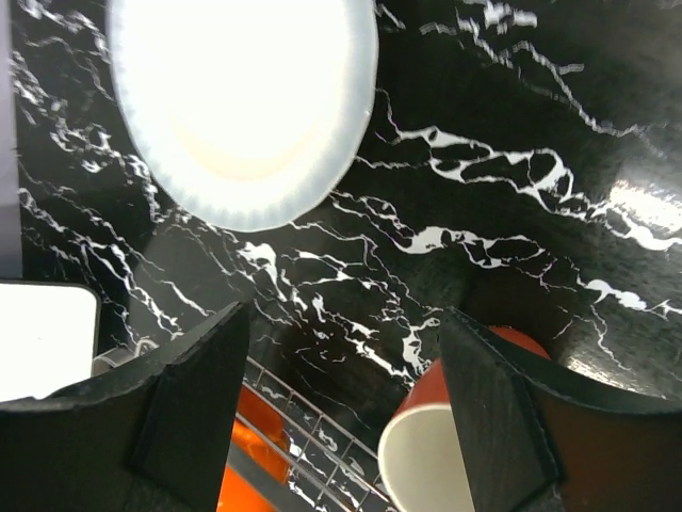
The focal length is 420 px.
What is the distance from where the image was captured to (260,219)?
27.3 centimetres

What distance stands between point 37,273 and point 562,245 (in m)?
0.60

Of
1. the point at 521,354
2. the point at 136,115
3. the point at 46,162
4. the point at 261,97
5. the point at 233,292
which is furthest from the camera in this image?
the point at 46,162

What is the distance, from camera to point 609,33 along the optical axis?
0.19 meters

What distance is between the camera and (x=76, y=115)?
0.40 meters

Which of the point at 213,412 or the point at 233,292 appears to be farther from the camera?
the point at 233,292

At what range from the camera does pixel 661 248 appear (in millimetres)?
206

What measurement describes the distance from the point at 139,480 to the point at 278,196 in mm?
208

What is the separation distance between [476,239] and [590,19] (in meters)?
0.12

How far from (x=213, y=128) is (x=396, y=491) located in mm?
257

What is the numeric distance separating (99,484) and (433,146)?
0.23 m

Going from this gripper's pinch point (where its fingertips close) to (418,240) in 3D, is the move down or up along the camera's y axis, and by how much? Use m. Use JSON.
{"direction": "up", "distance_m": 0.032}

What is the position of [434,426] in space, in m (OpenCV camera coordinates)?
(0.044, 0.082, 0.206)

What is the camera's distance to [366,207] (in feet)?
0.91

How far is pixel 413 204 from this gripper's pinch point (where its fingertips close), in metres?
0.13

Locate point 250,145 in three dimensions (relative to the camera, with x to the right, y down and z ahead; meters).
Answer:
(-0.065, -0.079, 0.288)

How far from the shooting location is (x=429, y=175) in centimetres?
25.2

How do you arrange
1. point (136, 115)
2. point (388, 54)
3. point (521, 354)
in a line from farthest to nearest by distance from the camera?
point (136, 115), point (388, 54), point (521, 354)

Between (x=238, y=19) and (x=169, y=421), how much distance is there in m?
0.26

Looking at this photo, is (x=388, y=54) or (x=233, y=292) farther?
(x=233, y=292)

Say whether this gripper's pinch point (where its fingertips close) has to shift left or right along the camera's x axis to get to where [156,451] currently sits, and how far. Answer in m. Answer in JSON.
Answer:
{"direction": "left", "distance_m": 0.034}

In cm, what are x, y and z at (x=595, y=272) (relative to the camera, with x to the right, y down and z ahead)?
(13.5, 0.6, 22.3)

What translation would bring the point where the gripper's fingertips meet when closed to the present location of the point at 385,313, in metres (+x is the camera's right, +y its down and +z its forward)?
(0.030, 0.018, 0.146)

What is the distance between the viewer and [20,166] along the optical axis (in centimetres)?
48.0

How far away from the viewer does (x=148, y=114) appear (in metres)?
0.30

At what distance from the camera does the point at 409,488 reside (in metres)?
0.20

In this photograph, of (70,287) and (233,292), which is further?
(70,287)
